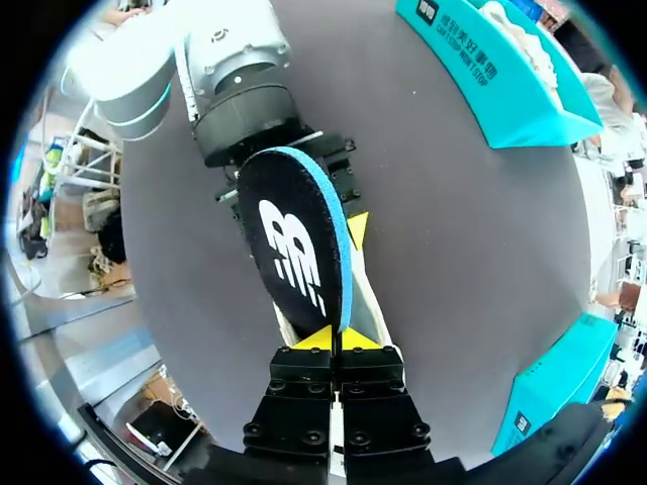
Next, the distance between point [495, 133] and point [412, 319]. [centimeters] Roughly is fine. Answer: Approx. 28 centimeters
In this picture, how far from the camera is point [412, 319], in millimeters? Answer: Approx. 243 millimeters
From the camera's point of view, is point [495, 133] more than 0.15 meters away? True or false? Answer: True
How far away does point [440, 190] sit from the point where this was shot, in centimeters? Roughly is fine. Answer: Approx. 23 centimeters
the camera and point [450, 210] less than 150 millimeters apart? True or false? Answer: False
